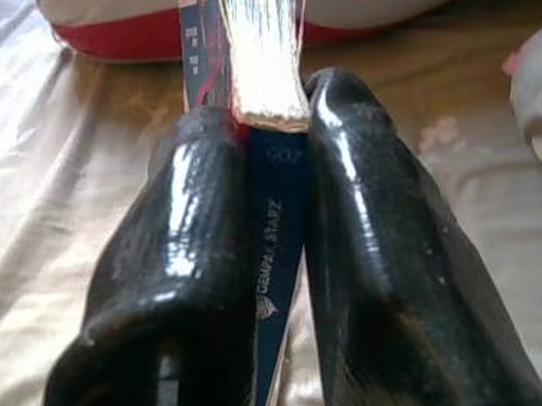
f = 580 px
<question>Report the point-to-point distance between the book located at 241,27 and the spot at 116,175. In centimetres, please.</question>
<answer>approx 52.1 cm</answer>
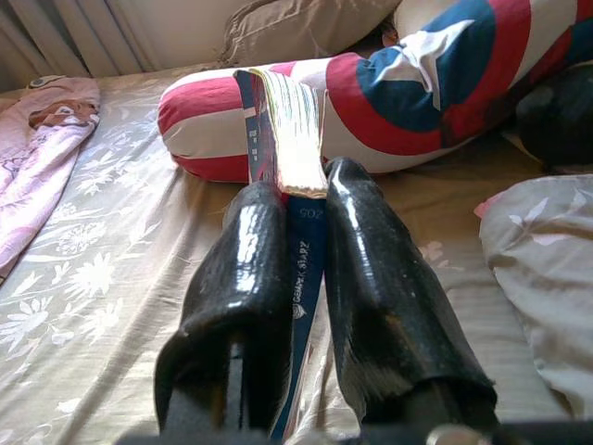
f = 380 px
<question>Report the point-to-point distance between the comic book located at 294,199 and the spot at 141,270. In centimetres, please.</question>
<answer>approx 57.1 cm</answer>
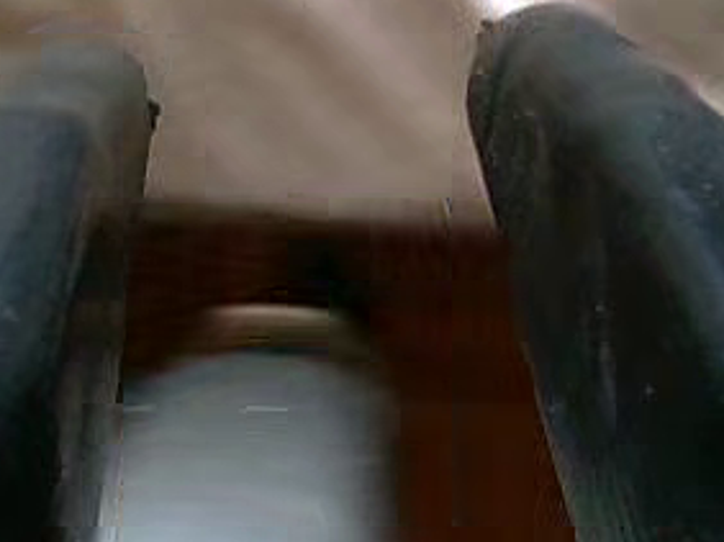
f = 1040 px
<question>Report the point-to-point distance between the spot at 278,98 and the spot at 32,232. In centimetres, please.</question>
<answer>approx 18.9 cm</answer>
